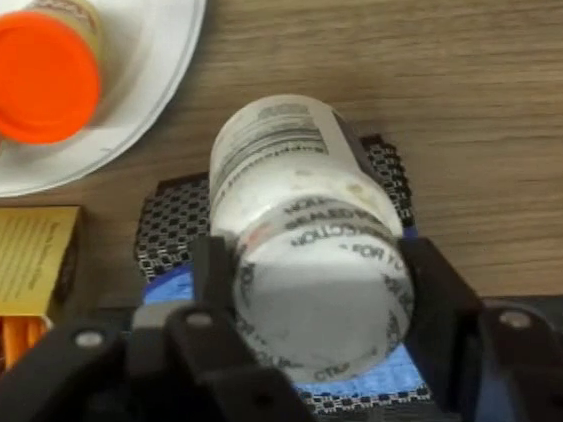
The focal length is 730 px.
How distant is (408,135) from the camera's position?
34.4 centimetres

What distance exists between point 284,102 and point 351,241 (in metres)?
0.077

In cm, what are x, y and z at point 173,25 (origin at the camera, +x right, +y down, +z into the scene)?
(-4.3, -7.4, 28.8)

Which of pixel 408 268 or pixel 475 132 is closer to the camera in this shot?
pixel 408 268

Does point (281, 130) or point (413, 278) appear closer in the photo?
point (413, 278)

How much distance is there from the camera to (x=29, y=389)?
10.2 cm

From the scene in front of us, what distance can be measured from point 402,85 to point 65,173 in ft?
0.512

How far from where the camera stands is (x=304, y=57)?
32.0cm

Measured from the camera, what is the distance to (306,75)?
0.325 meters

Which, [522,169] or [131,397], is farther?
[522,169]

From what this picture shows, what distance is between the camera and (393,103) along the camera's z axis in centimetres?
33.4

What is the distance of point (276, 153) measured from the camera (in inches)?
7.02

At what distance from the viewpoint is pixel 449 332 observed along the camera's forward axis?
14.1 centimetres

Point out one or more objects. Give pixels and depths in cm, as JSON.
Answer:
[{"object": "patterned box", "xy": [172, 226], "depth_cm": 31.3}, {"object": "white bottle", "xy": [284, 165], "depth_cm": 17.1}]

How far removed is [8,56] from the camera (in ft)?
0.847

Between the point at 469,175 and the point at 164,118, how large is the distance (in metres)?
0.145

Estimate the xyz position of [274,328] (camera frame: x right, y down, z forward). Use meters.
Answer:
(-0.002, 0.025, 0.157)

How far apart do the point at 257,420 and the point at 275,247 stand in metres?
0.059
